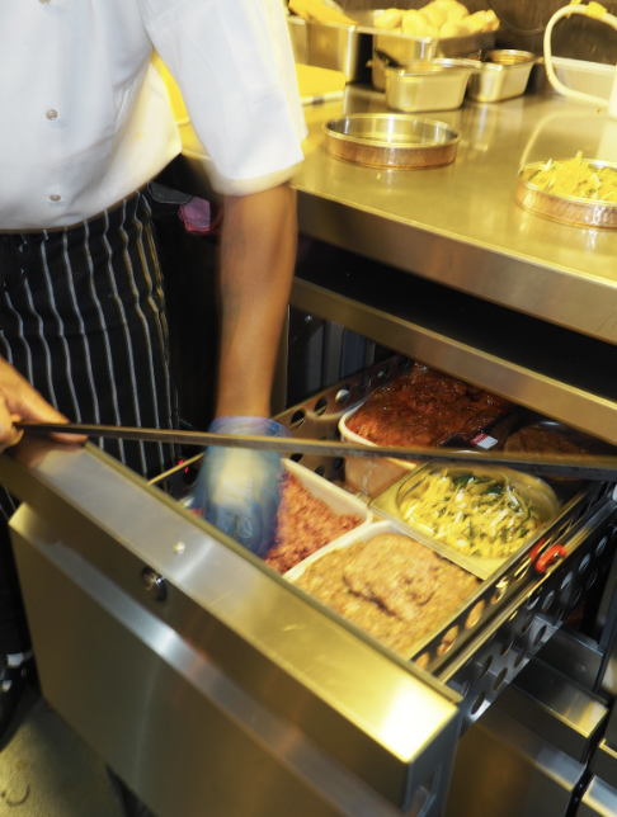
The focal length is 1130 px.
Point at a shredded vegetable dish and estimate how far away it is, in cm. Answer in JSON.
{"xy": [472, 514], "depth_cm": 162.4}
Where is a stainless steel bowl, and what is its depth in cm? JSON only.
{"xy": [391, 141], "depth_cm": 203.1}
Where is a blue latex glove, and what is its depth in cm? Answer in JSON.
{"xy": [241, 483], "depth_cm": 152.8}
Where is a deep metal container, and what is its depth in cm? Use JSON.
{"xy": [428, 85], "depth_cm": 215.3}
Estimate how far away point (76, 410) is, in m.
1.894
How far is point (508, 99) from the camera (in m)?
2.384
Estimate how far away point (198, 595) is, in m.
1.126
